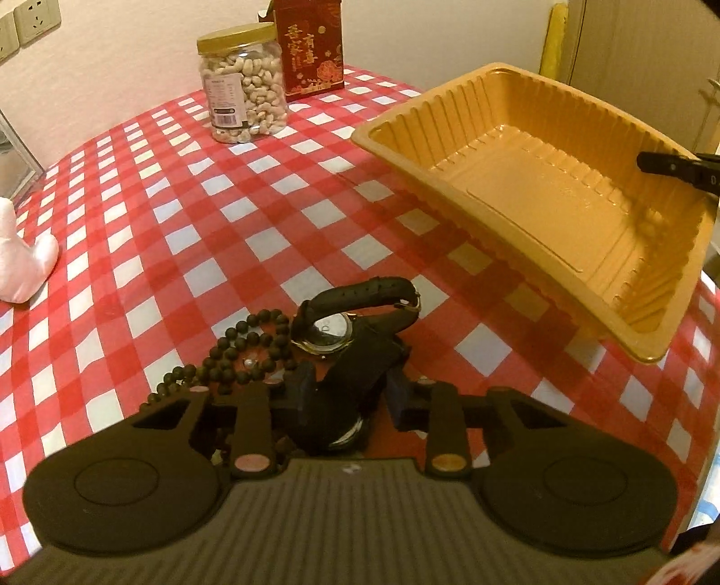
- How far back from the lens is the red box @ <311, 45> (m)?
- 0.39 m
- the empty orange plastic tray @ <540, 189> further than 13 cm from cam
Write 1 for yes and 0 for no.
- 1
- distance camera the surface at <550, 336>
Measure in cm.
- 19 cm
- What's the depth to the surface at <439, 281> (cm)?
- 22 cm
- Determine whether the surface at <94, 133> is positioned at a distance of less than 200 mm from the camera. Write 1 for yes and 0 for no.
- 0
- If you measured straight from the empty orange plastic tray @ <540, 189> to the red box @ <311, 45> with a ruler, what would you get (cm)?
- 36 cm
